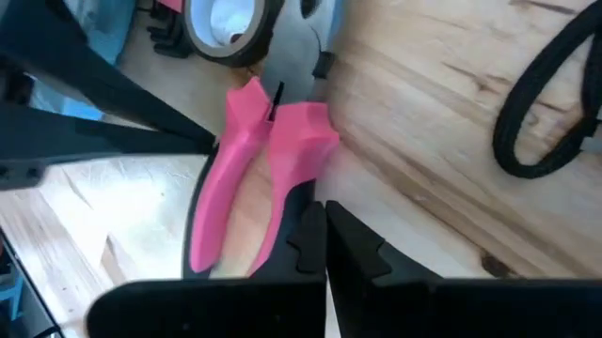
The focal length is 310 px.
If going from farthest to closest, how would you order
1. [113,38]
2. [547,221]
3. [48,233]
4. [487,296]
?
[48,233]
[113,38]
[547,221]
[487,296]

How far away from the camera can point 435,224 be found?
100 mm

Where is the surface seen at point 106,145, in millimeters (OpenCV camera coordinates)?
(-74, -9, 116)

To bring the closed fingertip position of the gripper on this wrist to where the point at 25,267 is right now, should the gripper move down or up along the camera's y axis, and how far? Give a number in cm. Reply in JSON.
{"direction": "down", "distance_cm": 7.8}

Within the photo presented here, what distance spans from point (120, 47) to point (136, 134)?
7.6 centimetres

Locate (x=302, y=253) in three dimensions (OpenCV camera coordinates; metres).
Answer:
(0.001, 0.019, 0.068)

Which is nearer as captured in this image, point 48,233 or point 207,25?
point 207,25

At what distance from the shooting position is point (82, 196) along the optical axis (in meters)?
0.220

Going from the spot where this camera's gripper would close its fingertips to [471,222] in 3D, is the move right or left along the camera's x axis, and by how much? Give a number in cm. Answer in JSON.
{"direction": "right", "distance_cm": 4.4}

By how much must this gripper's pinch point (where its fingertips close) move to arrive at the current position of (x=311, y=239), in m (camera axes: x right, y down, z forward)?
(-0.007, -0.001, -0.033)

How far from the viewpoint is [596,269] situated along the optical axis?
0.081 metres

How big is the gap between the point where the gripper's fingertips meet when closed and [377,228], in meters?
0.018

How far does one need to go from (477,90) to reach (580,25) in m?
0.026

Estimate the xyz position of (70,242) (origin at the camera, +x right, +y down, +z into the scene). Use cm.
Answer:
(-18.2, 5.9, 24.0)

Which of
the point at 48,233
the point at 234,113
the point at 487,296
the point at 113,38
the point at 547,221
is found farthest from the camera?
the point at 48,233

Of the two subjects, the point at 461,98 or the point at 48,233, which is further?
the point at 48,233

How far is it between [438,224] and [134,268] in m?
0.187

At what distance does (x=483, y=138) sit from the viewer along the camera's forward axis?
0.296ft

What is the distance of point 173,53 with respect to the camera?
0.149 meters

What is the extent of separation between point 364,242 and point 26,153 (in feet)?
0.377

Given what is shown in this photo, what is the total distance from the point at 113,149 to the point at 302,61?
3.16 inches

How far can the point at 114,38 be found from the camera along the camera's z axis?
158 millimetres

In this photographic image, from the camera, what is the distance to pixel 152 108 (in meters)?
0.123

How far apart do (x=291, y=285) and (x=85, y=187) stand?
0.779ft

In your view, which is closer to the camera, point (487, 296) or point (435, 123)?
point (487, 296)

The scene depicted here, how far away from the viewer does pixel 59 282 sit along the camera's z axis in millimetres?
259

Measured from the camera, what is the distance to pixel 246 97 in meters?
0.113
